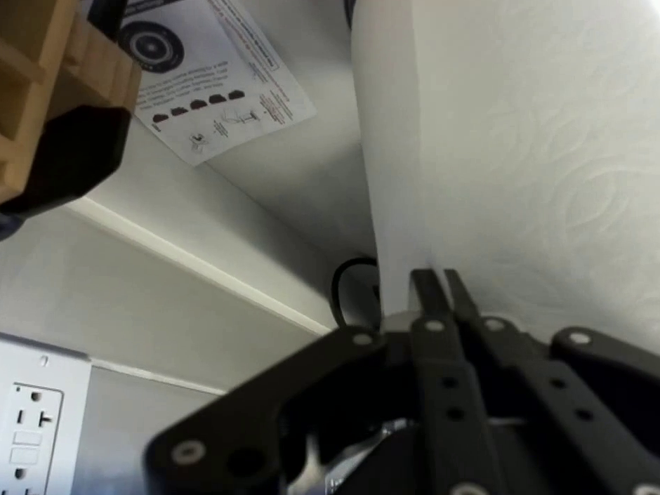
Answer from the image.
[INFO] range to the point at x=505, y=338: 0.121 metres.
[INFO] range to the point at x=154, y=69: 0.377 metres.
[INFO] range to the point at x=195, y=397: 0.419 metres.
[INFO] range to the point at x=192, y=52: 0.366 metres.
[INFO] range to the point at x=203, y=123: 0.433 metres.
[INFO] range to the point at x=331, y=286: 0.656 metres.
